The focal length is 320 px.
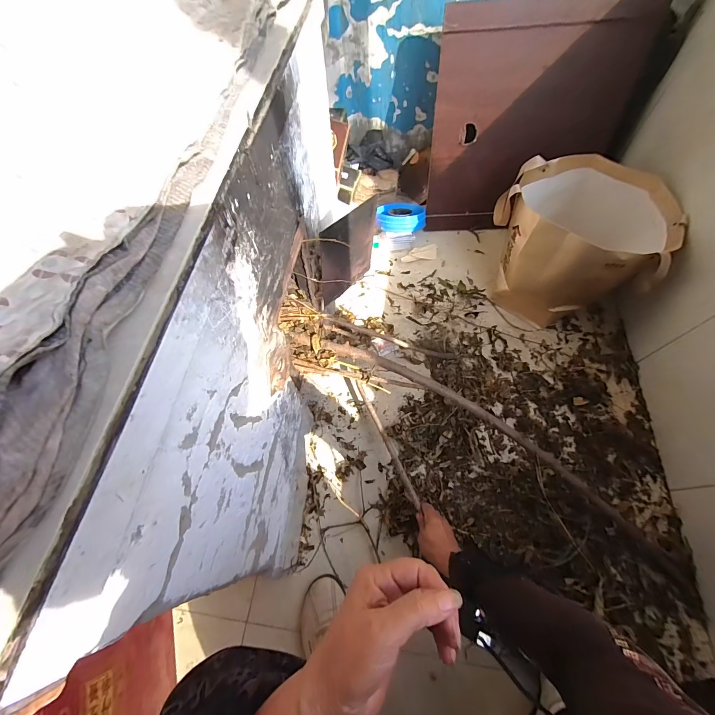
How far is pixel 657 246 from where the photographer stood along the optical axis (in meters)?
0.759

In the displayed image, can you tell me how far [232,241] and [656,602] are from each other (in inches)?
37.92

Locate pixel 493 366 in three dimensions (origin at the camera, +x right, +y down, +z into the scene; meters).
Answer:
(0.354, 0.024, 0.838)

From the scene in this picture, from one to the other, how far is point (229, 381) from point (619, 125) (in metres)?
1.219

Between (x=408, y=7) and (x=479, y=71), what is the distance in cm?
23.4

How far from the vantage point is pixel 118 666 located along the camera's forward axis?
488mm

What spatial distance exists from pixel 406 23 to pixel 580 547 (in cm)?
128.4

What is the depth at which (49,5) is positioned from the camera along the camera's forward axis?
12.94 inches

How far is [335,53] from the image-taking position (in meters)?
0.902

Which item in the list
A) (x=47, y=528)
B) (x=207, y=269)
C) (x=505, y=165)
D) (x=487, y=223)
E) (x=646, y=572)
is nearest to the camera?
(x=47, y=528)

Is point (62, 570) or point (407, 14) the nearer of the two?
point (62, 570)

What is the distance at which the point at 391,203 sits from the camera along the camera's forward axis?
1.066 m

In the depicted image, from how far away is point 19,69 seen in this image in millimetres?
261

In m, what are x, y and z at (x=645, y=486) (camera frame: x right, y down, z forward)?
(0.629, 0.283, 0.706)

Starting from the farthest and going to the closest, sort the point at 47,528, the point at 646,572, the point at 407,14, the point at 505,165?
the point at 505,165 → the point at 407,14 → the point at 646,572 → the point at 47,528

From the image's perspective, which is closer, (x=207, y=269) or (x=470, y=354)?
(x=207, y=269)

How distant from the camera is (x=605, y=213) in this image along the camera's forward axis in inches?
33.44

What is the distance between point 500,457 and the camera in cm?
73.7

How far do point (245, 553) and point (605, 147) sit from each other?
51.98 inches

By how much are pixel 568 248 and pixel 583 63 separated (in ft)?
1.602

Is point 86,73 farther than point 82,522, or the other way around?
point 86,73

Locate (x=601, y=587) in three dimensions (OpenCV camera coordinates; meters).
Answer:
(0.452, 0.427, 0.599)

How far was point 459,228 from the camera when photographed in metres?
1.068
